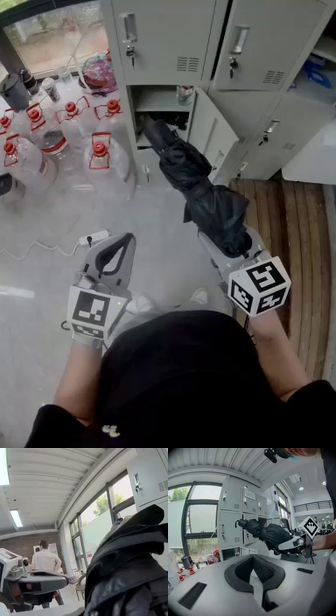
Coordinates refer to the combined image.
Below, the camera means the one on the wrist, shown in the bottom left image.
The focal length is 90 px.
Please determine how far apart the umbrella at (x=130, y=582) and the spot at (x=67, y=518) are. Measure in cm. 408.2 cm
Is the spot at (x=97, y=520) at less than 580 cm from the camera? yes
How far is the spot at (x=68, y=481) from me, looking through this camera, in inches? 96.4 in
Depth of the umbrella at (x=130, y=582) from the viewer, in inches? 2.3 in
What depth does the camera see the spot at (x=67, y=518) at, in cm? 403.5 cm
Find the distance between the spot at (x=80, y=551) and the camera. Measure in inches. 143.2 in
